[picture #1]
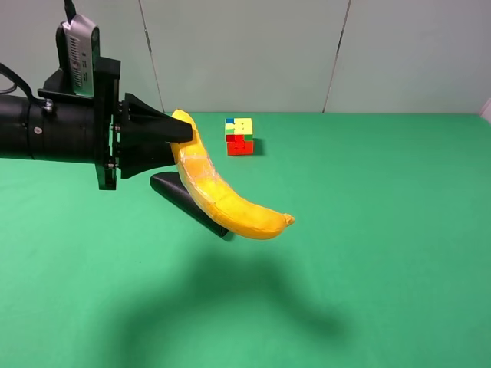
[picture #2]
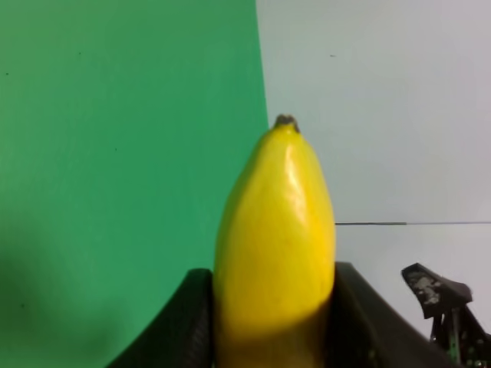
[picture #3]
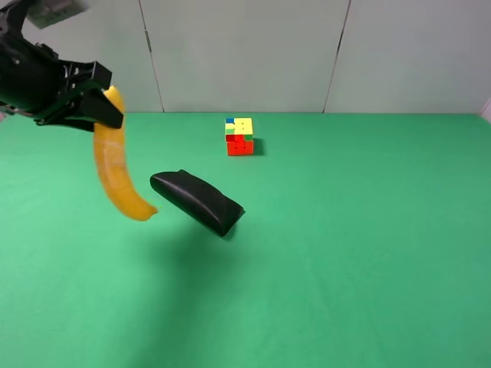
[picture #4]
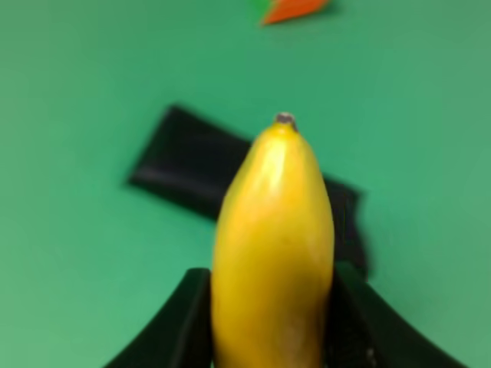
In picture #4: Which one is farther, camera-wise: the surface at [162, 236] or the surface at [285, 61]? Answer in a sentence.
Between the surface at [162, 236] and the surface at [285, 61], the more distant from the lens is the surface at [285, 61].
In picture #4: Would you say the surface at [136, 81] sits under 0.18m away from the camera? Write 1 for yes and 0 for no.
0
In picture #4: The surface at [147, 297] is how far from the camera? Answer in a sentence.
Judging by eye, the surface at [147, 297] is 0.306m from the camera.
